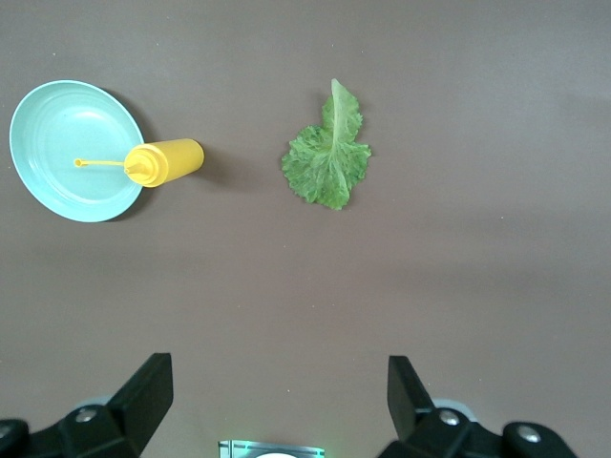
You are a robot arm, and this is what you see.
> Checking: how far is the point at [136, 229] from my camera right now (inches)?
22.7 in
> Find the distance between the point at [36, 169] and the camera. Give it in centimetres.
54.4 cm
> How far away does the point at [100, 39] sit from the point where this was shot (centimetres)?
50.1 cm
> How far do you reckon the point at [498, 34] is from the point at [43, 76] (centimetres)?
62.6 cm
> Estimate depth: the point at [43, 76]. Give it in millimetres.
519 mm
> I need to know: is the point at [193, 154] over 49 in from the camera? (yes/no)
no
